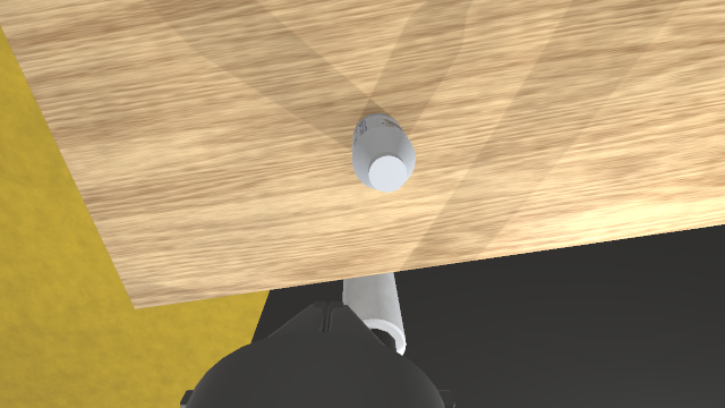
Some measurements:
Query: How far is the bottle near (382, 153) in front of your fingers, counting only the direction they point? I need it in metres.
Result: 0.144 m
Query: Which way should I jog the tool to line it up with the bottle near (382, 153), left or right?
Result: right
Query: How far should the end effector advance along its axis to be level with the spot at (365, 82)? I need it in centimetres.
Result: 26.9 cm
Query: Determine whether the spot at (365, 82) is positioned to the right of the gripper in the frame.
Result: yep
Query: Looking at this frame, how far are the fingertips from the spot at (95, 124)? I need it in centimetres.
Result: 38.5 cm
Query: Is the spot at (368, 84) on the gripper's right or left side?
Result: right
